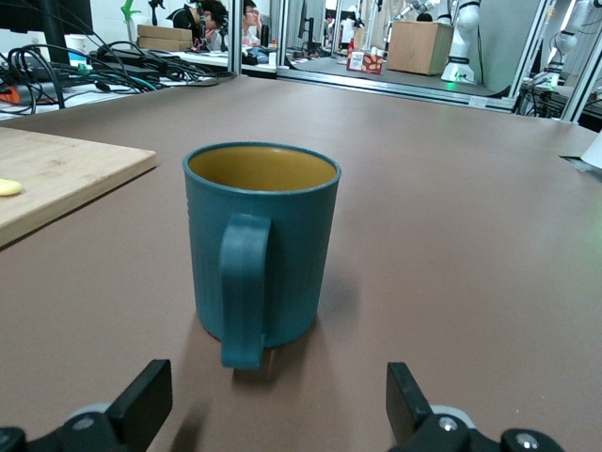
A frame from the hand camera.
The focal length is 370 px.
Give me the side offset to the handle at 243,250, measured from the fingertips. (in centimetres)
Something like 1.4 centimetres left.
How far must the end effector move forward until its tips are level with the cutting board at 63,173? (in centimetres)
It's 19.3 centimetres.
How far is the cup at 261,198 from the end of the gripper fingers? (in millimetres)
About 77 millimetres.
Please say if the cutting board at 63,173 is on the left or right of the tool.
My answer: left.
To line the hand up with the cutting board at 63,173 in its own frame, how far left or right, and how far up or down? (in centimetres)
Go 22.2 centimetres left and 10.0 centimetres up.
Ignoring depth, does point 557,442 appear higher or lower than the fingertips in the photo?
In the photo, point 557,442 appears lower than the fingertips.
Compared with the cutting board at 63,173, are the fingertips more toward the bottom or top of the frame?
The fingertips are nearer the bottom of the frame than the cutting board at 63,173.
